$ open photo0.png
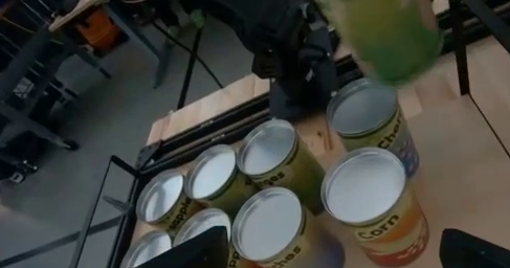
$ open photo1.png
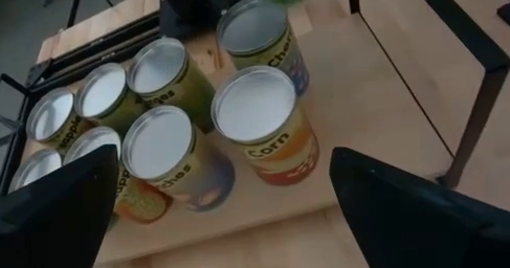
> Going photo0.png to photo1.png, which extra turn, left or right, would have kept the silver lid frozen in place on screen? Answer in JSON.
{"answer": "left"}
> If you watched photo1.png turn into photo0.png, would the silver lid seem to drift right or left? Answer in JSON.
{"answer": "right"}
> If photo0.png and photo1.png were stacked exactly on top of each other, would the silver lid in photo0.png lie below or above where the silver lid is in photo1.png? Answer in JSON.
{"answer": "below"}
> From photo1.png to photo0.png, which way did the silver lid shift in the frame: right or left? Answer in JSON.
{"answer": "right"}
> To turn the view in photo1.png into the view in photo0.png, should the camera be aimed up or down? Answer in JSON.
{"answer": "up"}
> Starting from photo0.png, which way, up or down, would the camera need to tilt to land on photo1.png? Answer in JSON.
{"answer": "down"}
